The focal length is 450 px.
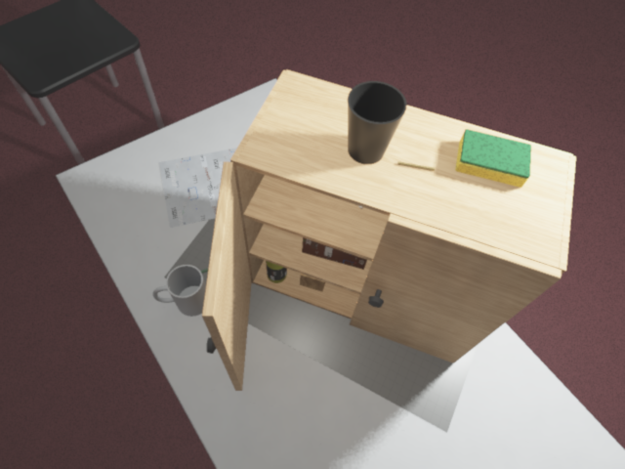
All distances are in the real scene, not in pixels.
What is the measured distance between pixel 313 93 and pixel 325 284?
45.9 cm

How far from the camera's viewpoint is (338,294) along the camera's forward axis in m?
1.035

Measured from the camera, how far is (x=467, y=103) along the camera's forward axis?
2288 mm

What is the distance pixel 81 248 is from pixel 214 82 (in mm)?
1037

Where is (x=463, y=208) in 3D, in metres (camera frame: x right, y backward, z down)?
(0.215, -0.647, -0.037)

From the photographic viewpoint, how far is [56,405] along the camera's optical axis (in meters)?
1.480

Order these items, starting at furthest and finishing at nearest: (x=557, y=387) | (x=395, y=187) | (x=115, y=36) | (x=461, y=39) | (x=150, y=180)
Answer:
(x=461, y=39) → (x=115, y=36) → (x=150, y=180) → (x=557, y=387) → (x=395, y=187)

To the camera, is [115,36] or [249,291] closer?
[249,291]

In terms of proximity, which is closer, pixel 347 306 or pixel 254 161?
pixel 254 161

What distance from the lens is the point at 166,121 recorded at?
2120 mm

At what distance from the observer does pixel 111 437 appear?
56.78 inches

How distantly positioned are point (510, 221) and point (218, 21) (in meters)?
2.333

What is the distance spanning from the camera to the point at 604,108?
7.612ft

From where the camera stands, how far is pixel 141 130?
6.840 feet

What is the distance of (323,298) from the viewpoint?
40.48 inches

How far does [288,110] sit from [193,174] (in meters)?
0.544

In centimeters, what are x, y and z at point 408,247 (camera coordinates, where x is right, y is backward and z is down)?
(14.1, -66.7, 1.9)
